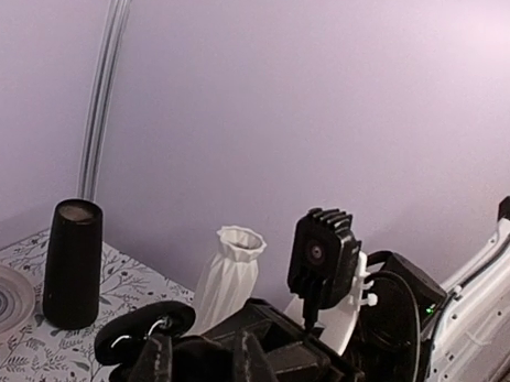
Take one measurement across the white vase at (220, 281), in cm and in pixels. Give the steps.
Physical size ≈ 7.7 cm
Edges: (201, 275), (252, 292)
Size in the image = sqrt((252 - 201)^2 + (292 - 275)^2) = 54 px
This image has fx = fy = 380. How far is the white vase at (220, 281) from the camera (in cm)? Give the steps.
Depth = focal length * physical size / size in the image = 380 * 7.7 / 54 = 54.2 cm
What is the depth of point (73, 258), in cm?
51.1
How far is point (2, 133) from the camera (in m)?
0.618
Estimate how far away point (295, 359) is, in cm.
17.9
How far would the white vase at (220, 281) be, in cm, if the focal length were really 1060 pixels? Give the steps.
Depth = focal length * physical size / size in the image = 1060 * 7.7 / 54 = 151.1 cm
